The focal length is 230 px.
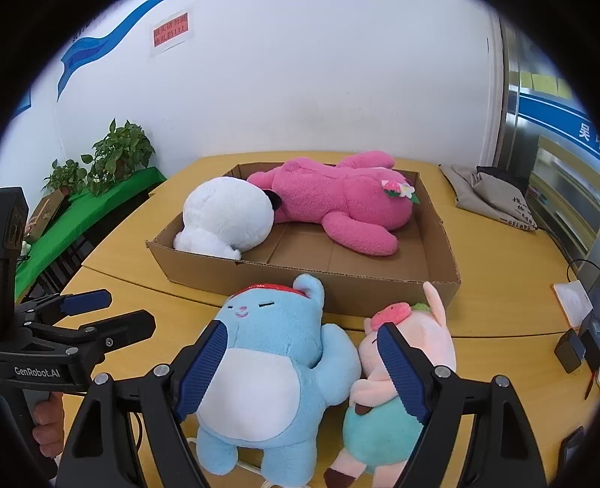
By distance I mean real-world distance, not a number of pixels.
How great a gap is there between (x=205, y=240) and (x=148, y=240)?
0.891ft

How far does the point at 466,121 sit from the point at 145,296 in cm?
117.4

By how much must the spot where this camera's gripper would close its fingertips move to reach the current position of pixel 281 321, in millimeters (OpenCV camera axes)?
(-19, 19, 71)

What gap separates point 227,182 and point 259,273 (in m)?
0.177

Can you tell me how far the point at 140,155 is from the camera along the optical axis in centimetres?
91.5

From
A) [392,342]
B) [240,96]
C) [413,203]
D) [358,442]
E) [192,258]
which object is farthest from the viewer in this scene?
[240,96]

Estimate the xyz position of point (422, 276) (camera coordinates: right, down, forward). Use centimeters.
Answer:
(19.6, 2.7, 33.9)

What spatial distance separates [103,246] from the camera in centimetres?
48.1

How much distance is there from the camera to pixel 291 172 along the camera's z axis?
0.411 meters

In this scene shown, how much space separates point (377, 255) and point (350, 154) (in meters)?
0.644

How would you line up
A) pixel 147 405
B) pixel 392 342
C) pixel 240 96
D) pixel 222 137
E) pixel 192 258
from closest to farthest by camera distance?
pixel 147 405
pixel 392 342
pixel 192 258
pixel 240 96
pixel 222 137

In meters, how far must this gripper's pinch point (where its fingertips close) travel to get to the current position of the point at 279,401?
0.079

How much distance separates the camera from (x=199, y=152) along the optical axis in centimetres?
99.6

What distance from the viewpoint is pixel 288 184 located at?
0.400 metres

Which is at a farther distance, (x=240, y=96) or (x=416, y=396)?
(x=240, y=96)

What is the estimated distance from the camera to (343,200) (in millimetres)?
394

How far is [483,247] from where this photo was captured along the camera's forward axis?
38.9 centimetres

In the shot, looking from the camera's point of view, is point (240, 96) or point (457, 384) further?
point (240, 96)

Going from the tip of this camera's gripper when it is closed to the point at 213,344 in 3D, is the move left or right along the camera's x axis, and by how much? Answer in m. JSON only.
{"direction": "left", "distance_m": 0.042}

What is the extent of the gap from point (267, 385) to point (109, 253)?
1.875 ft

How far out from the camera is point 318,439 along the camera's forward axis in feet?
0.609

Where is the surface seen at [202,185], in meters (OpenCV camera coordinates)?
(-0.167, -0.125, 0.351)

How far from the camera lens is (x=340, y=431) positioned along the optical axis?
0.625ft

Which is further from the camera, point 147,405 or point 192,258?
point 192,258

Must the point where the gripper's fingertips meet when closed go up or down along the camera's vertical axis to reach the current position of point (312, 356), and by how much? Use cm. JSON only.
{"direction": "down", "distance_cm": 5.3}

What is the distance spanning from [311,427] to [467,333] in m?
0.255

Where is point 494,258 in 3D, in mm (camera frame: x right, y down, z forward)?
(408, -1, 361)
